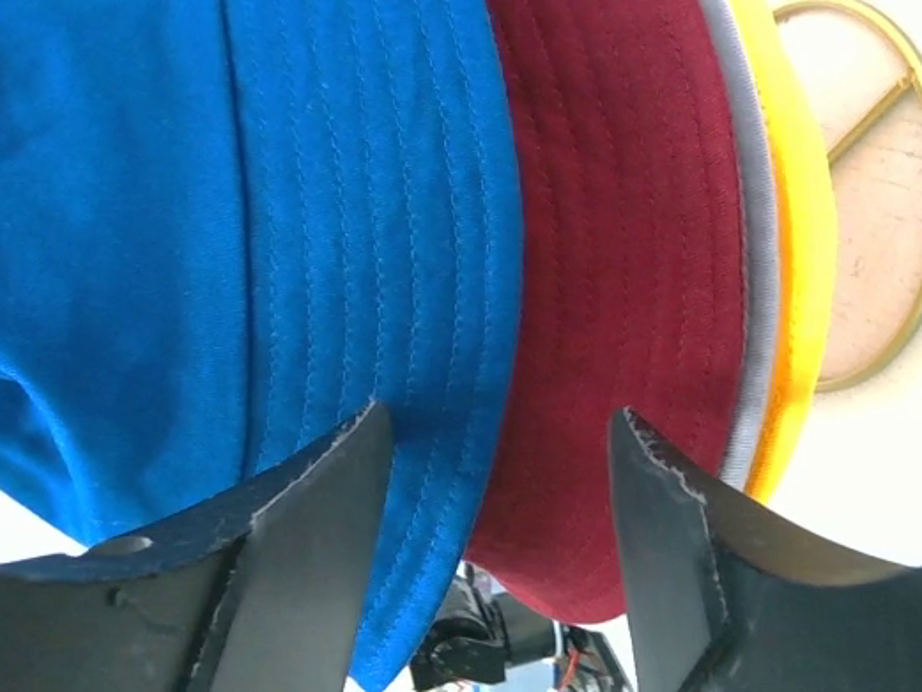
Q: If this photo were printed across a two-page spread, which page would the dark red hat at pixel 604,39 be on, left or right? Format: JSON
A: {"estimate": "right"}
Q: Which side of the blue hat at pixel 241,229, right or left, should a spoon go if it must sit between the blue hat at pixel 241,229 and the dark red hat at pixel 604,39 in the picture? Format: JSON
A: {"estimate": "right"}
